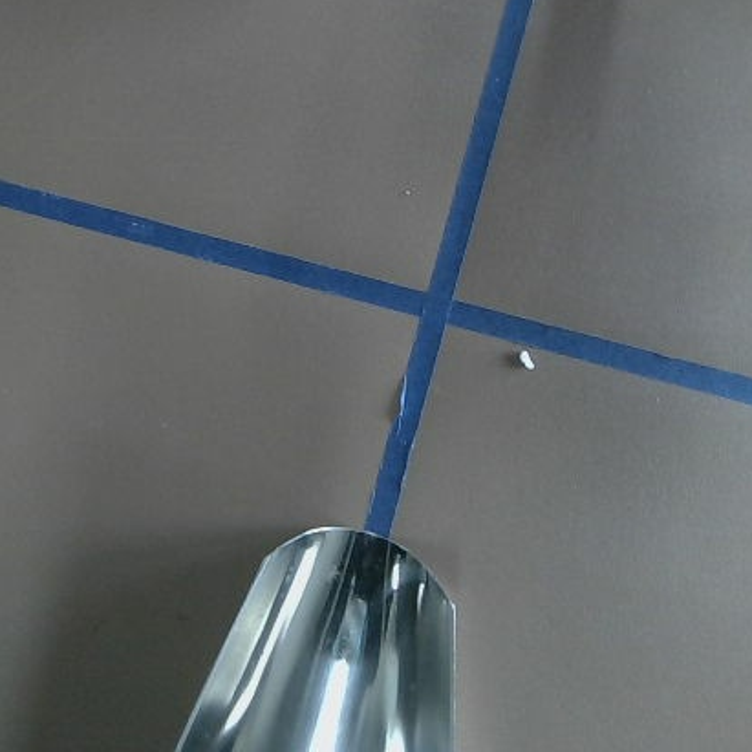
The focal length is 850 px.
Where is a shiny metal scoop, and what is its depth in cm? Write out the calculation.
Pixel: (335, 661)
Opposite edges: (227, 639), (452, 639)
Size in pixels = 452 - 227 = 225 px
True size ≈ 8.1 cm
Depth = focal length × true size / size in pixels = 850 × 8.1 / 225 = 30.6 cm
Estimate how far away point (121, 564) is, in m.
0.32
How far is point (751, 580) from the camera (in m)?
0.32
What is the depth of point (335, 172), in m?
0.33
